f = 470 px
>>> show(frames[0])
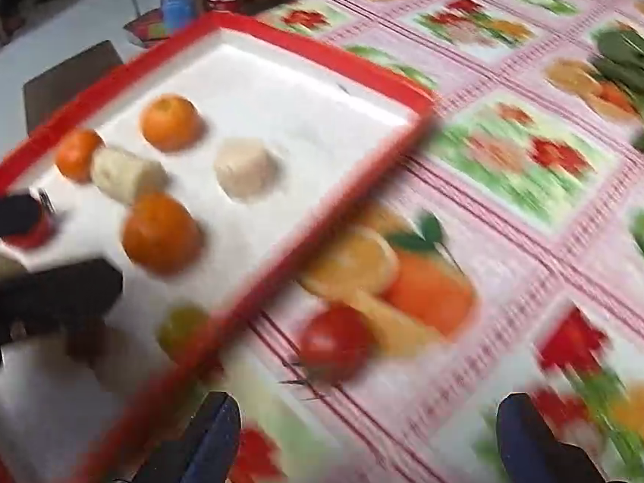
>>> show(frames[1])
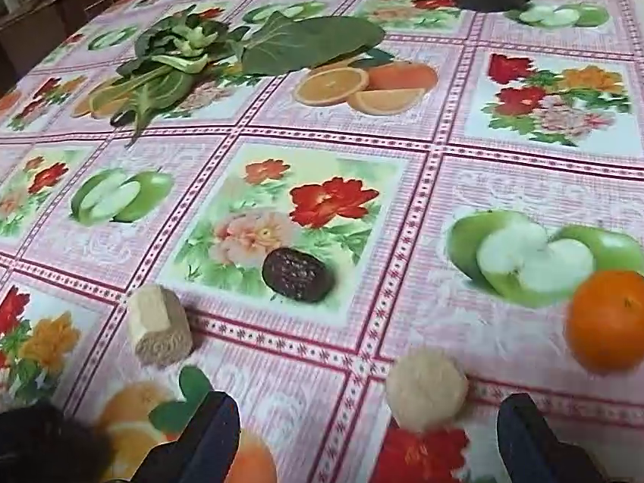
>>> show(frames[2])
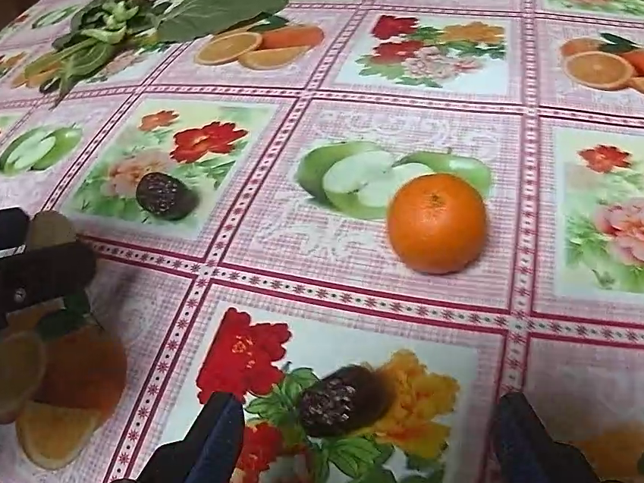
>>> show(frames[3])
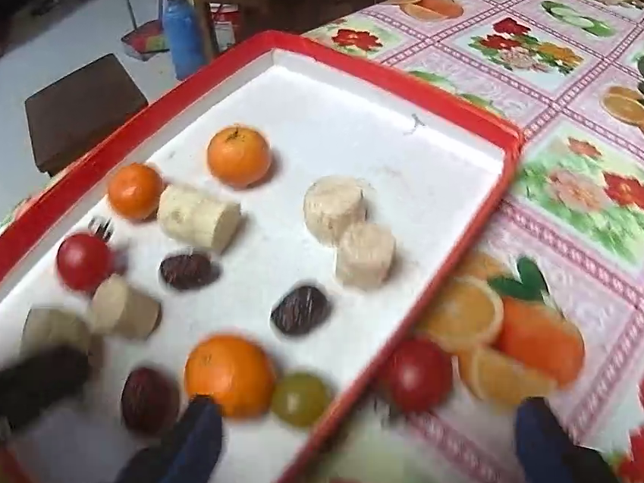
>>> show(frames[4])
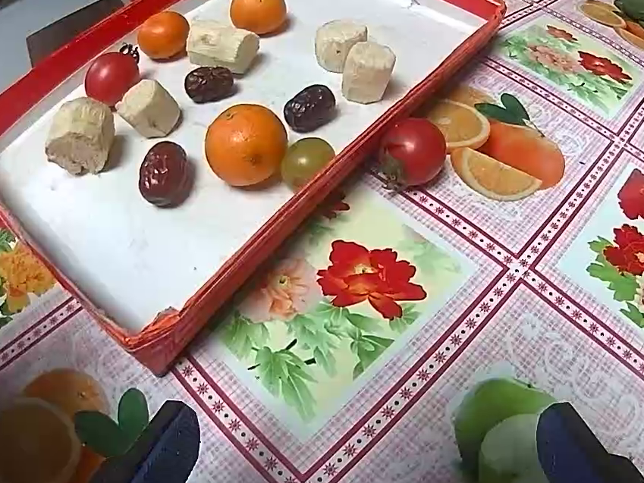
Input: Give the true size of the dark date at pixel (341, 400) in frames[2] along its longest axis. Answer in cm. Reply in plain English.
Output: Lengthwise, the dark date at pixel (341, 400) in frames[2] comes in at around 3.0 cm.
